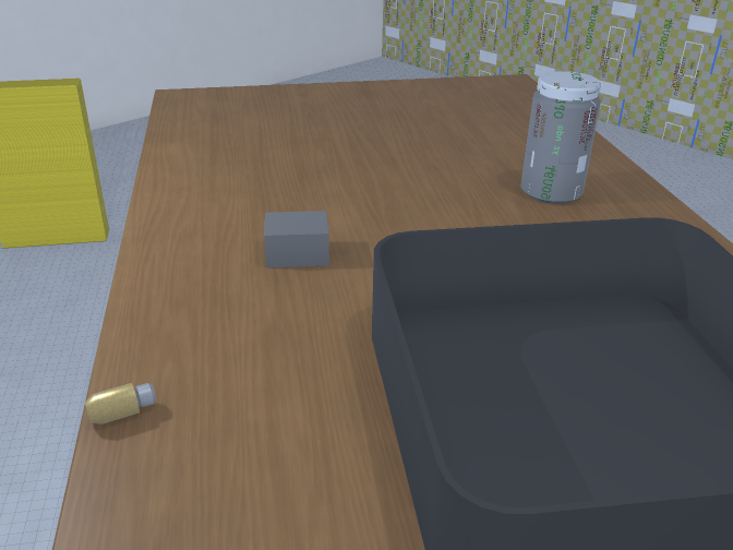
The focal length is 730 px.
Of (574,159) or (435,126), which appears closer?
(574,159)

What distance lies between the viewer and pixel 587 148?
83.5 centimetres

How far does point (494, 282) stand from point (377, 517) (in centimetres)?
26.7

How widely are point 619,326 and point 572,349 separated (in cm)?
6.0

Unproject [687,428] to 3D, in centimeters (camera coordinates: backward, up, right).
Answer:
(-54.5, -11.3, 23.6)

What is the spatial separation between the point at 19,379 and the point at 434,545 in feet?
4.88

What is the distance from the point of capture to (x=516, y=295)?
0.68m

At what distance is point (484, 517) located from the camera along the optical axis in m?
0.38

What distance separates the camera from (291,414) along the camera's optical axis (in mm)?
554

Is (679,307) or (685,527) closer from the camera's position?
(685,527)

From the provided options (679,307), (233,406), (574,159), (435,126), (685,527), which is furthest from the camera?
(435,126)

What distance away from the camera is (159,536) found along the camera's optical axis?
457mm

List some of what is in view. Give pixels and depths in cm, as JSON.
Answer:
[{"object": "block", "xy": [297, 239], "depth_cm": 72.0}, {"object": "jar", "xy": [561, 136], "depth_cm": 81.8}, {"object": "plug", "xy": [119, 402], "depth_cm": 53.3}]

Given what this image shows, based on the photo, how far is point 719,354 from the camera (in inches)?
24.49

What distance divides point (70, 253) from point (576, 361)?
6.089ft

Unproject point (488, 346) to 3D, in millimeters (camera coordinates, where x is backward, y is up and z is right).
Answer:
(-625, -61, 103)

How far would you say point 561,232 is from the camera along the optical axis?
25.53 inches

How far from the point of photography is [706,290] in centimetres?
63.5
